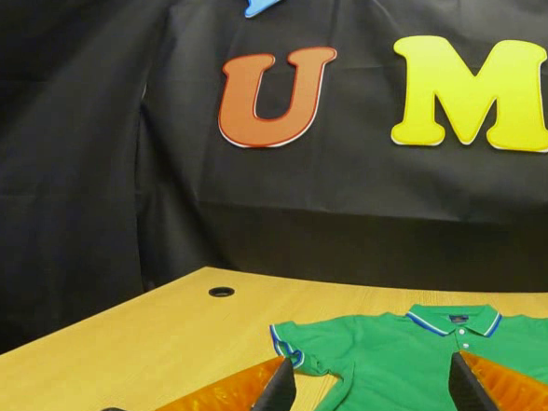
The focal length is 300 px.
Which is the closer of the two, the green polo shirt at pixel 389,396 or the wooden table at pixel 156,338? It's the green polo shirt.
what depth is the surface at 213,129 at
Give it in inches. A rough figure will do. I'd estimate 28in.
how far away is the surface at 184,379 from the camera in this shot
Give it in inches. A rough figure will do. 11in or so.
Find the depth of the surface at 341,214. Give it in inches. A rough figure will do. Looks like 23in.
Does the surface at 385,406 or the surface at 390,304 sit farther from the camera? I'd go with the surface at 390,304.
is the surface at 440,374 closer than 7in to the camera nope
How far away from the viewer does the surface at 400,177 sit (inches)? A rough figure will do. I'd say 21in.
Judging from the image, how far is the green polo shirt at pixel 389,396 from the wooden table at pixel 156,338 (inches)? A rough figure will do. My estimate is 12in.
